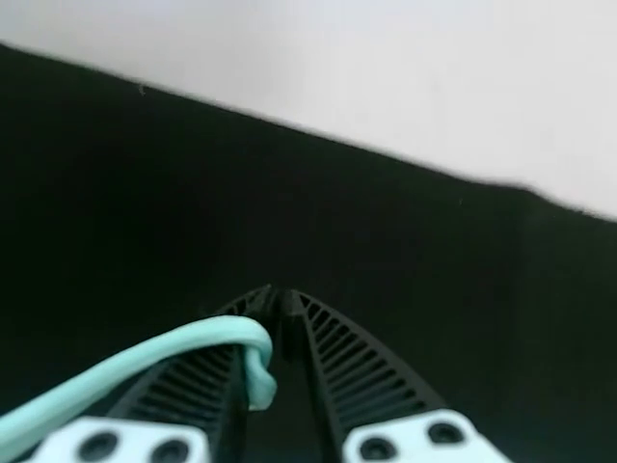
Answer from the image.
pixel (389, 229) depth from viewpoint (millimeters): 299
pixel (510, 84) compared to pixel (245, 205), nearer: pixel (245, 205)
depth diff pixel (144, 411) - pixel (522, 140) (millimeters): -253
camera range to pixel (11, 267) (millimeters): 254
